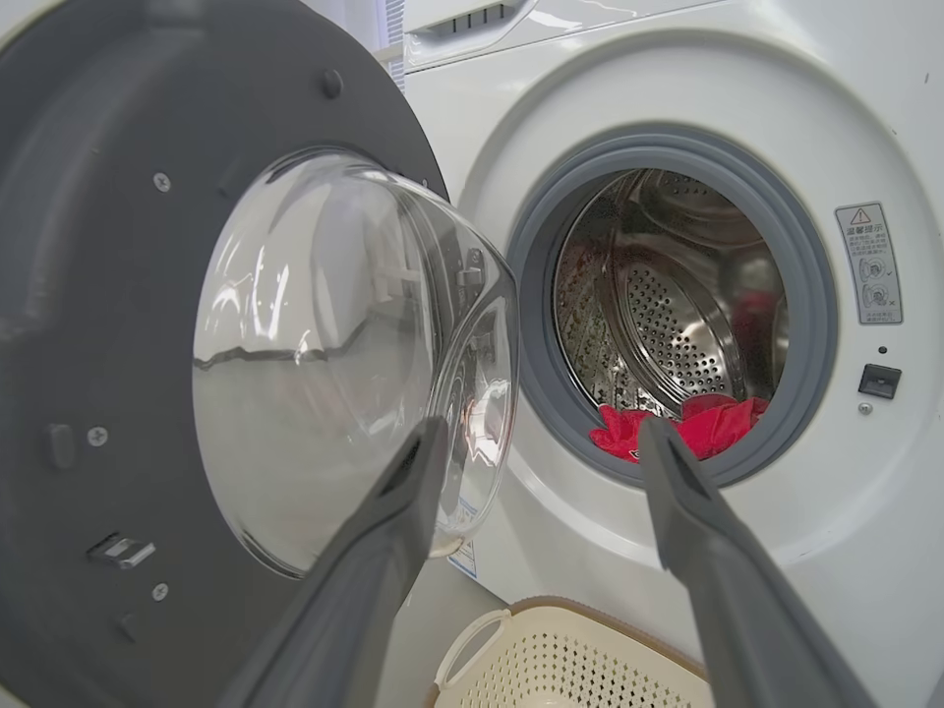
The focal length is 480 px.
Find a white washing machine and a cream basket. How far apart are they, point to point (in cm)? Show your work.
White washing machine: at (931, 148), depth ≈ 26.6 cm
Cream basket: at (578, 665), depth ≈ 57.9 cm
Gap across the image ≈ 50.0 cm
Depth gap = 57.9 - 26.6 = 31.3 cm
Distance = sqrt(gap across the image^2 + depth gap^2) = sqrt(50.0^2 + 31.3^2) = 59.0 cm
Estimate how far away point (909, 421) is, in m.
0.326
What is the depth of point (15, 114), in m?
0.158
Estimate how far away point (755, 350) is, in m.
0.725
